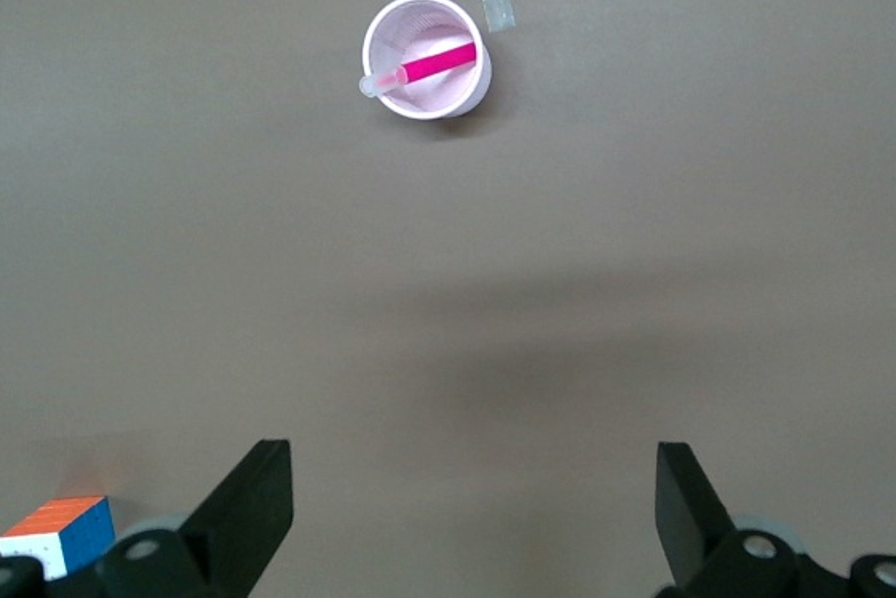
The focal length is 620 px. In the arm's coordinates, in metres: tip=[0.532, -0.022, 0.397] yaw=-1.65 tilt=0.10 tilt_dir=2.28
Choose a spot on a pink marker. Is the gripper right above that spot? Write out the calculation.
Pink marker: pixel (374, 85)
Going straight down, the gripper lands at: (536, 218)
Error right in the image ~ -0.110 m
Error up in the image ~ 0.115 m
Image right, in the arm's axes = (cos(yaw), sin(yaw)) = (cos(-1.65), sin(-1.65)) = (-0.079, -0.997)
Image up, in the arm's axes = (-sin(yaw), cos(yaw)) = (0.997, -0.079)
Move = error right * image right + error up * image up = -0.110 * (-0.079, -0.997) + 0.115 * (0.997, -0.079) = (0.123, 0.101) m
Target = tip + move = (0.532, -0.022) + (0.123, 0.101) = (0.655, 0.079) m
Length of the move = sqrt(0.123**2 + 0.101**2) = 0.159 m
Lined up (within 0.02 m)? 0.159 >= 0.02, so no
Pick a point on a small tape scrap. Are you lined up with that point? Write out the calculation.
Small tape scrap: pixel (499, 10)
Going straight down, the gripper lands at: (536, 218)
Error right in the image ~ -0.030 m
Error up in the image ~ 0.182 m
Image right, in the arm's axes = (cos(yaw), sin(yaw)) = (cos(-1.65), sin(-1.65)) = (-0.079, -0.997)
Image up, in the arm's axes = (-sin(yaw), cos(yaw)) = (0.997, -0.079)
Move = error right * image right + error up * image up = -0.030 * (-0.079, -0.997) + 0.182 * (0.997, -0.079) = (0.184, 0.016) m
Target = tip + move = (0.532, -0.022) + (0.184, 0.016) = (0.716, -0.006) m
Length of the move = sqrt(0.184**2 + 0.016**2) = 0.185 m
Lined up (within 0.02 m)? 0.185 >= 0.02, so no
